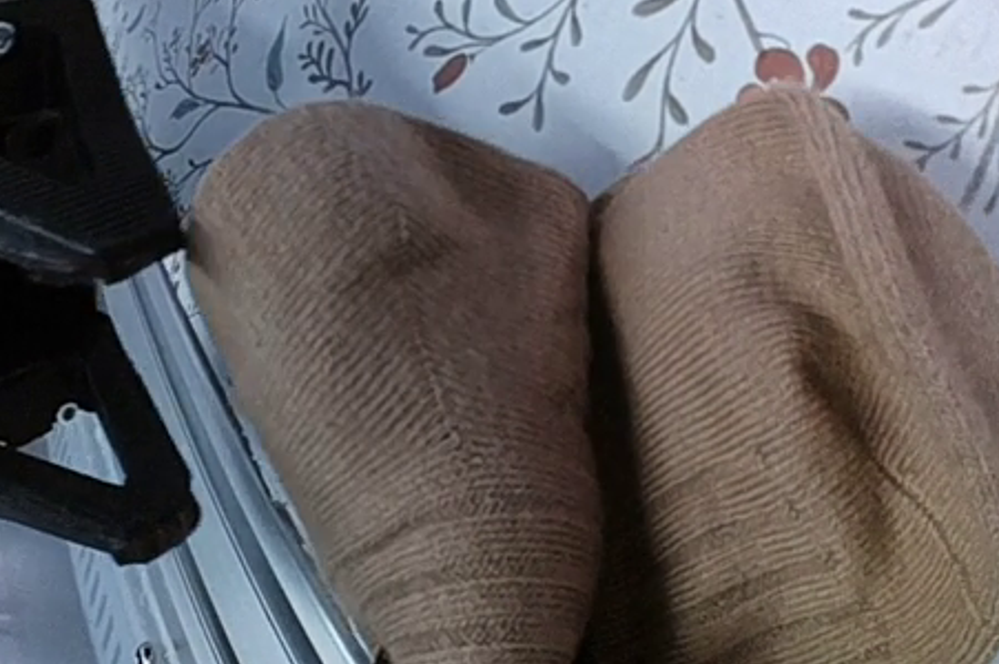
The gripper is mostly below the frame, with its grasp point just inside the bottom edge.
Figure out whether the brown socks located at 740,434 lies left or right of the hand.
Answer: right
